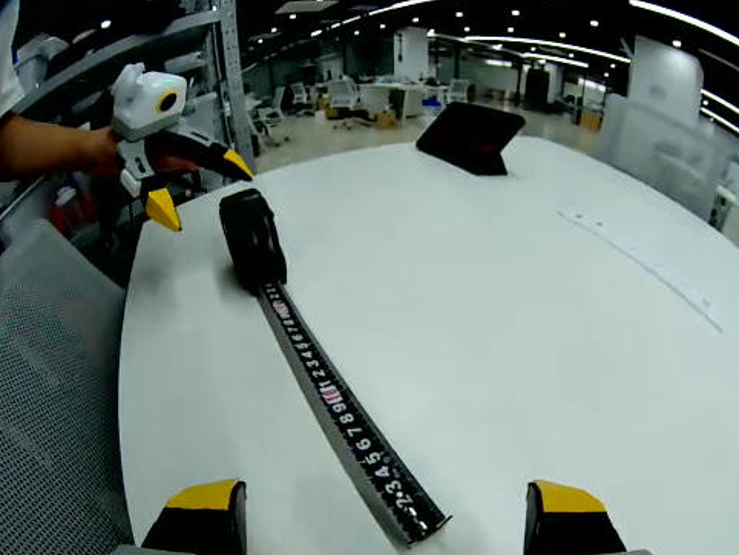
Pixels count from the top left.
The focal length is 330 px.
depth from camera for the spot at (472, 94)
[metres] approximately 4.958 metres
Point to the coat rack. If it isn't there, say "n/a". n/a
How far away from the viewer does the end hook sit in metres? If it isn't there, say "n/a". approximately 0.121 metres
